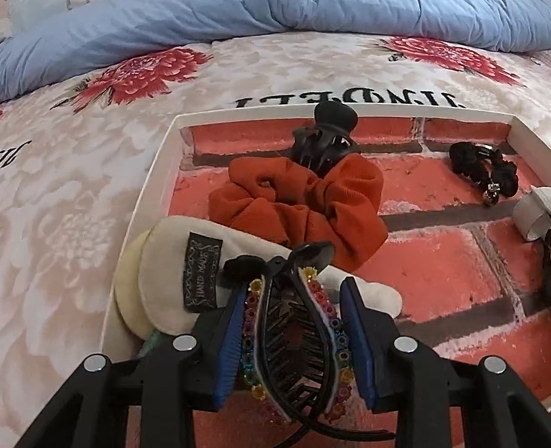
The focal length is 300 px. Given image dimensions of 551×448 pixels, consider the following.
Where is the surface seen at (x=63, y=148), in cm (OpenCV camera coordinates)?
(-25.0, -8.4, 28.6)

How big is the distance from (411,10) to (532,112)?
38.6 centimetres

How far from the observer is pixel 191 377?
2.75 inches

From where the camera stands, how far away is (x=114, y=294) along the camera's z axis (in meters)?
0.119

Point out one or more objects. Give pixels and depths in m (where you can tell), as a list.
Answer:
- cream pouch (176,257): 0.116 m
- orange scrunchie (299,203): 0.157 m
- black banana hair clip (294,332): 0.109 m
- rolled blue duvet (285,11): 0.509 m
- floral blanket (22,203)

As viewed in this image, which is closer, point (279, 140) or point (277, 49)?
point (279, 140)

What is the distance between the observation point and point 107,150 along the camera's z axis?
268 mm

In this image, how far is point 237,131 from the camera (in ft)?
0.772

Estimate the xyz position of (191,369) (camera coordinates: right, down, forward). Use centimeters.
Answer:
(-2.2, 3.8, 7.2)

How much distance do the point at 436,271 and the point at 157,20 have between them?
651 millimetres

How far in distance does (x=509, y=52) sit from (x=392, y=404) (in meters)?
0.920

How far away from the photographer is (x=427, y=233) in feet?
0.574

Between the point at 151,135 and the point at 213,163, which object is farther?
the point at 151,135

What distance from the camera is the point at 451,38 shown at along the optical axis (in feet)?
1.735

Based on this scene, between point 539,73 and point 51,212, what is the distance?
0.935 m

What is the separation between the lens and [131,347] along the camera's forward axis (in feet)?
0.392

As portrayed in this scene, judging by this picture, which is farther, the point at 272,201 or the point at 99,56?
the point at 99,56

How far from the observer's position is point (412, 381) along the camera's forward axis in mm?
61
